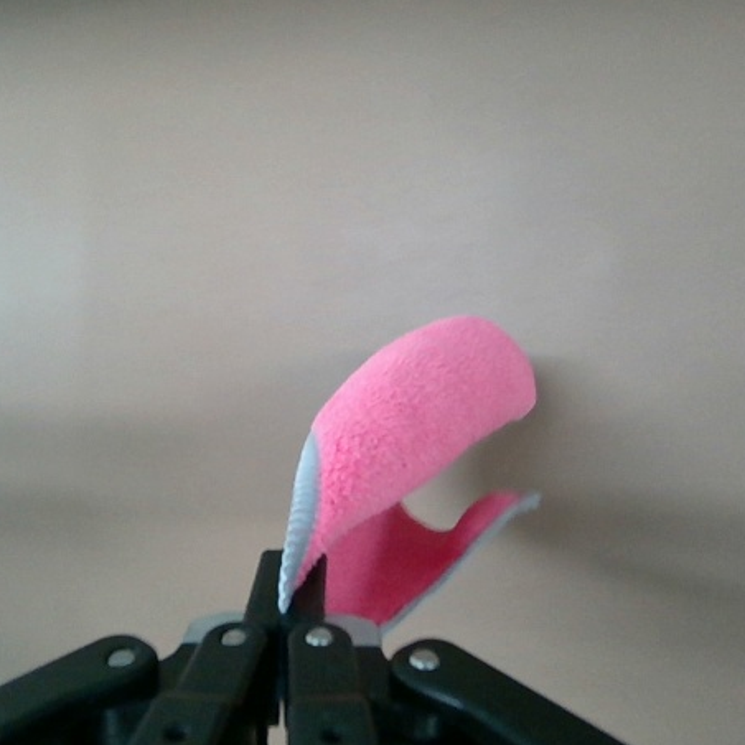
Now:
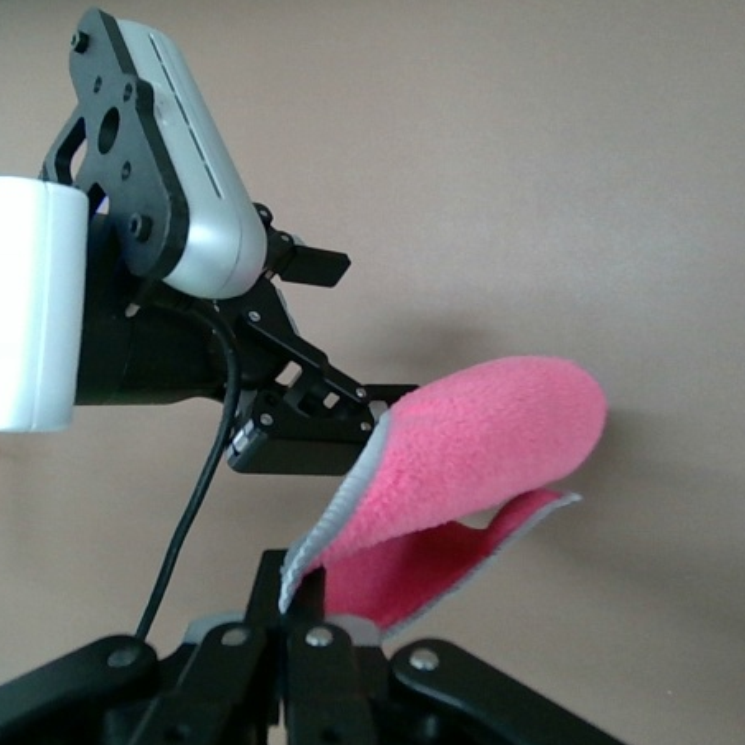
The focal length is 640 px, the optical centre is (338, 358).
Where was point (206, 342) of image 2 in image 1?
moved
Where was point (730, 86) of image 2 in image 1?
[503, 182]
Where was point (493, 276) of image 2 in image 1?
[305, 345]
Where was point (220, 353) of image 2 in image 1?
moved
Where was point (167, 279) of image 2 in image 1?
moved
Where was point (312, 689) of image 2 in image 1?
on the gripper
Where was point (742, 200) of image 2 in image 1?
[513, 286]
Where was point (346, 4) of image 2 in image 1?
[171, 72]
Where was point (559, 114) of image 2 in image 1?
[361, 196]
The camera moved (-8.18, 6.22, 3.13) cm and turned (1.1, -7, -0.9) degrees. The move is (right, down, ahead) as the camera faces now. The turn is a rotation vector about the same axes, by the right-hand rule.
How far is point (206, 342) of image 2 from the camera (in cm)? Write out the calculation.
In image 1: it moved, so can't triangulate
Estimated depth ~ 27.4 cm
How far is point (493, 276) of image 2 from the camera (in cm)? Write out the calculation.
In image 1: (305, 345)
Lens distortion: small
Without the rotation = (305, 345) rotated by (-1.1, 7, 0.9) degrees = (383, 357)
Disparity in x = 383 - 493 = -110 px
Pixels from centre = 383 - 338 = 45 px
Depth = (focal length * move right - pixels from centre * move ahead) / disparity = (640 * (-8.18) - 45 * 3.13) / (-110) = (-5235.2 - 140.85) / (-110) = -5376.05 / (-110) = 48.9 cm
